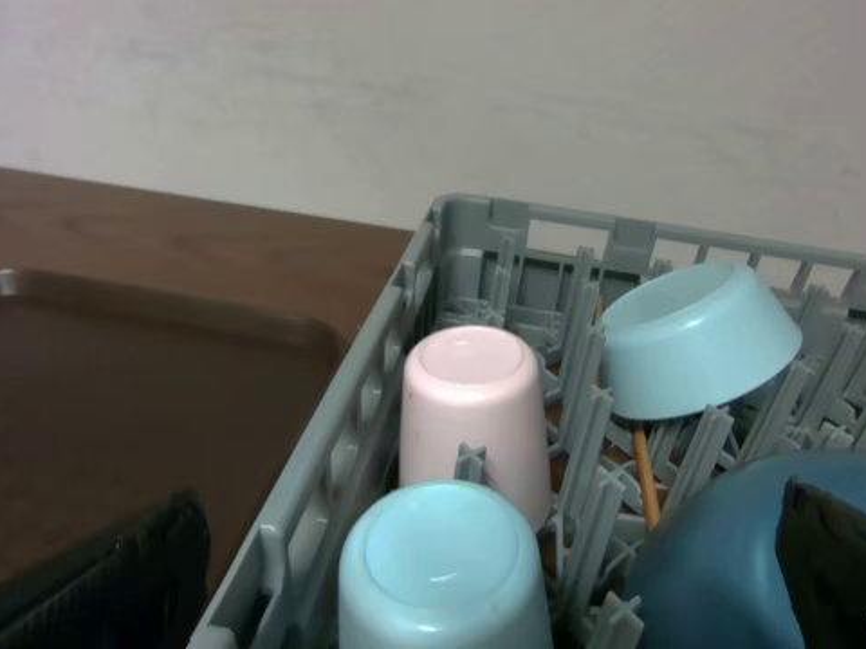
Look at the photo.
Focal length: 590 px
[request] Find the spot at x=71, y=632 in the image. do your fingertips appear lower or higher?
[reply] Higher.
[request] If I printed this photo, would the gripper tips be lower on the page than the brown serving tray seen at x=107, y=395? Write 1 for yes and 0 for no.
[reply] 1.
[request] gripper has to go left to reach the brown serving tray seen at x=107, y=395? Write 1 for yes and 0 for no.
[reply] 1
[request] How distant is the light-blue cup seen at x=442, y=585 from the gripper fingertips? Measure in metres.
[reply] 0.070 m.
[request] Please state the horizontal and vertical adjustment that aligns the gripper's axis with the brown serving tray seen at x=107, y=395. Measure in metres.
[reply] 0.226 m to the left; 0.115 m down.
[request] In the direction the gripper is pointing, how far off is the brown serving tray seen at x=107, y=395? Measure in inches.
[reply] 8.9 in.
